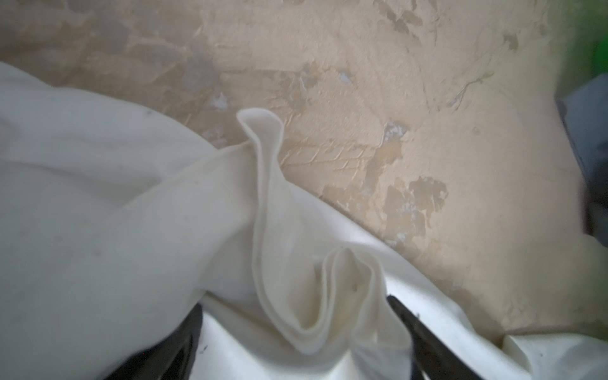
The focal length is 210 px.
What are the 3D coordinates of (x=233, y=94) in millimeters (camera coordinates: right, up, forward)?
(-30, 43, 110)

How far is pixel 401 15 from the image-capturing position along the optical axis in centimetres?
14.9

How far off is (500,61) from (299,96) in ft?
0.645

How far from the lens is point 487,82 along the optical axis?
180 mm

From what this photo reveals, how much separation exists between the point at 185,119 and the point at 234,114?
0.023 m

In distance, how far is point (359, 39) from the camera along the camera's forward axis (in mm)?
137

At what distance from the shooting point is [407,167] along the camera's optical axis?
0.488 ft

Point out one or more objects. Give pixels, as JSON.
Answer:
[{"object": "white cloth", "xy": [99, 197]}]

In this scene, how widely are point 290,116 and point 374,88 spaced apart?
63 millimetres

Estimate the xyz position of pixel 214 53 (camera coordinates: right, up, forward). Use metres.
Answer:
(-0.039, 0.061, 0.107)

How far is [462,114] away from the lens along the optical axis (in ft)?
0.553

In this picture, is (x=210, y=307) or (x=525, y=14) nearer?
(x=210, y=307)

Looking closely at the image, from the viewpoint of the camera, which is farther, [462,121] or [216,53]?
[462,121]

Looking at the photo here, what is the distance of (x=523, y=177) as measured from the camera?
0.640 feet

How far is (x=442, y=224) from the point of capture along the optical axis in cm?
15.9

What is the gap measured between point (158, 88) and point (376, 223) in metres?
0.140

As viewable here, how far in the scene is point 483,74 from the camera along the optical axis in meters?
0.178

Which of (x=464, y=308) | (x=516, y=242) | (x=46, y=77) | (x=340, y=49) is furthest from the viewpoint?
(x=516, y=242)
